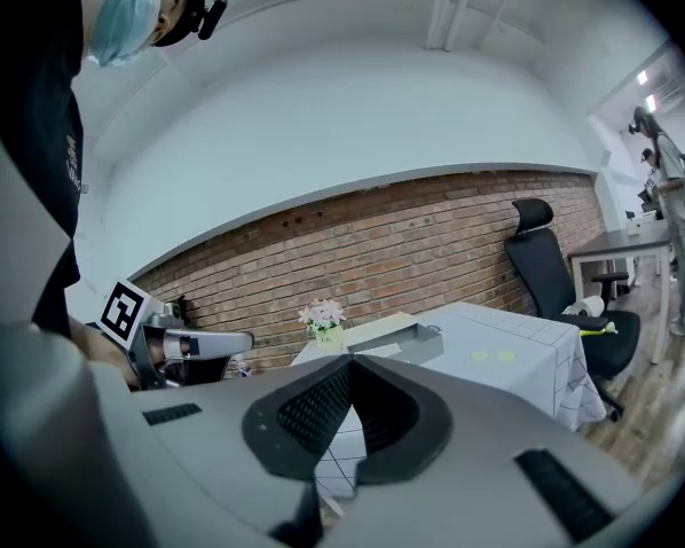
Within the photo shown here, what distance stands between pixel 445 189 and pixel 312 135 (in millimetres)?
787

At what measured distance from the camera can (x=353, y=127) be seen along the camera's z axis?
2.454 feet

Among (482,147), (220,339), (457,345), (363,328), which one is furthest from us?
(482,147)

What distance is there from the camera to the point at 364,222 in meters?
0.867

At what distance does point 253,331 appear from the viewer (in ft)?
2.955

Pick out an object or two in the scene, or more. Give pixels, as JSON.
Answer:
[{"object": "box", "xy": [400, 344]}]

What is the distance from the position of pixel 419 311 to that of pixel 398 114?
1094mm

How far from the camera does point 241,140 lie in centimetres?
80.0

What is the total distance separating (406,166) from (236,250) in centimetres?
102.2

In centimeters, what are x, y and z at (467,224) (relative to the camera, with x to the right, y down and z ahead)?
(70.1, -28.0, 81.8)

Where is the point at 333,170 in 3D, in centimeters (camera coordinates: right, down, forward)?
(-4.3, -49.0, 74.6)

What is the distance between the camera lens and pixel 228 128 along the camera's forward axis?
0.816m

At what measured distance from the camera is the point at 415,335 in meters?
0.530

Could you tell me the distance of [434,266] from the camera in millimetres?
826

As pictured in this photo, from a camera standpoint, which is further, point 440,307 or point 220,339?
point 440,307

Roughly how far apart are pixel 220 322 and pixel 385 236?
1.091 metres

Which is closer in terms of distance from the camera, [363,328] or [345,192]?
[363,328]

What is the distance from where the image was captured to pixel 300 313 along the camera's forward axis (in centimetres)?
69.1
